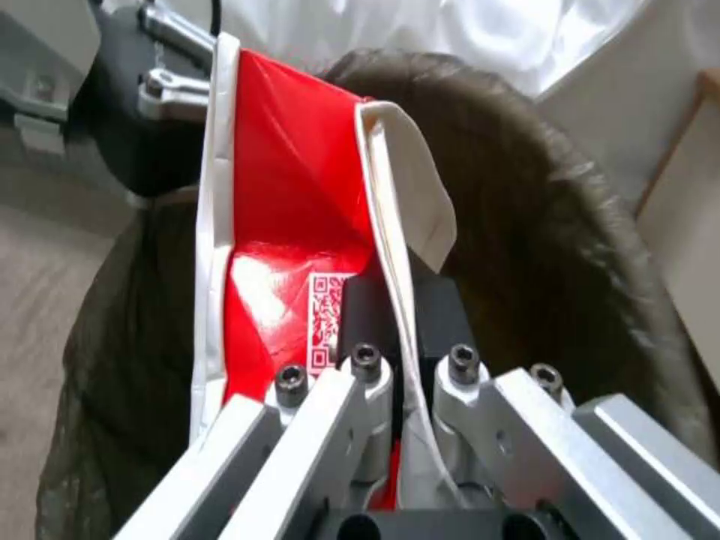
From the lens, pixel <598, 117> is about 17.4 inches away.
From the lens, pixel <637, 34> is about 15.6 inches away.
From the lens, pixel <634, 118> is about 17.3 inches away.
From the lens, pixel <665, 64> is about 16.1 inches away.
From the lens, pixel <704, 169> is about 15.6 inches away.
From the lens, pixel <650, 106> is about 17.0 inches away.
